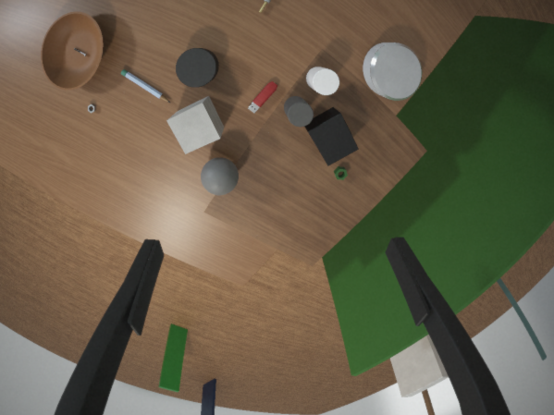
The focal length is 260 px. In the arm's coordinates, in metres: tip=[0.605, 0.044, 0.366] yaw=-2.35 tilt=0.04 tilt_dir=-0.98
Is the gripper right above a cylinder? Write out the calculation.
Cylinder: pixel (298, 111)
Where the gripper would land: (260, 106)
Offset right in the picture ≈ 0.047 m
Offset up in the picture ≈ 0.003 m
Picture right, in the arm's axes = (cos(yaw), sin(yaw)) = (cos(-2.35), sin(-2.35)) = (-0.703, -0.711)
Picture up, in the arm's axes = (-sin(yaw), cos(yaw)) = (0.711, -0.703)
Move = offset right × picture right + offset up × picture up = 0.047 × (-0.703, -0.711) + 0.003 × (0.711, -0.703) = (-0.031, -0.036) m
New position = tip + move = (0.605, 0.044) + (-0.031, -0.036) = (0.574, 0.008) m
Distance to move = √((-0.031)² + (-0.036)²) = 0.048 m
Lined up (within 0.02 m)? 0.048 ≥ 0.02, so no
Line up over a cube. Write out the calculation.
Cube: pixel (196, 125)
Where the gripper would land: (260, 106)
Offset right in the picture ≈ -0.083 m
Offset up in the picture ≈ -0.014 m
Picture right, in the arm's axes = (cos(yaw), sin(yaw)) = (cos(-2.35), sin(-2.35)) = (-0.703, -0.711)
Picture up, in the arm's axes = (-sin(yaw), cos(yaw)) = (0.711, -0.703)
Move = offset right × picture right + offset up × picture up = -0.083 × (-0.703, -0.711) + (-0.014) × (0.711, -0.703) = (0.048, 0.069) m
New position = tip + move = (0.605, 0.044) + (0.048, 0.069) = (0.653, 0.113) m
Distance to move = √(0.048² + 0.069²) = 0.084 m
Lined up before the move (within 0.02 m)? 0.084 ≥ 0.02, so no
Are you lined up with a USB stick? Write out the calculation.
USB stick: pixel (263, 96)
Where the gripper would land: (260, 106)
Offset right in the picture ≈ 0.003 m
Offset up in the picture ≈ 0.014 m
Picture right, in the arm's axes = (cos(yaw), sin(yaw)) = (cos(-2.35), sin(-2.35)) = (-0.703, -0.711)
Picture up, in the arm's axes = (-sin(yaw), cos(yaw)) = (0.711, -0.703)
Move = offset right × picture right + offset up × picture up = 0.003 × (-0.703, -0.711) + 0.014 × (0.711, -0.703) = (0.008, -0.012) m
New position = tip + move = (0.605, 0.044) + (0.008, -0.012) = (0.613, 0.032) m
Distance to move = √(0.008² + (-0.012)²) = 0.014 m
Lined up (within 0.02 m)? 0.014 < 0.02, so yes
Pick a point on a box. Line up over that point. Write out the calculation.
Box: pixel (331, 136)
Where the gripper would land: (260, 106)
Offset right in the picture ≈ 0.096 m
Offset up in the picture ≈ -0.032 m
Picture right, in the arm's axes = (cos(yaw), sin(yaw)) = (cos(-2.35), sin(-2.35)) = (-0.703, -0.711)
Picture up, in the arm's axes = (-sin(yaw), cos(yaw)) = (0.711, -0.703)
Move = offset right × picture right + offset up × picture up = 0.096 × (-0.703, -0.711) + (-0.032) × (0.711, -0.703) = (-0.090, -0.046) m
New position = tip + move = (0.605, 0.044) + (-0.090, -0.046) = (0.515, -0.002) m
Distance to move = √((-0.090)² + (-0.046)²) = 0.101 m
Lined up before the move (within 0.02 m)? 0.101 ≥ 0.02, so no
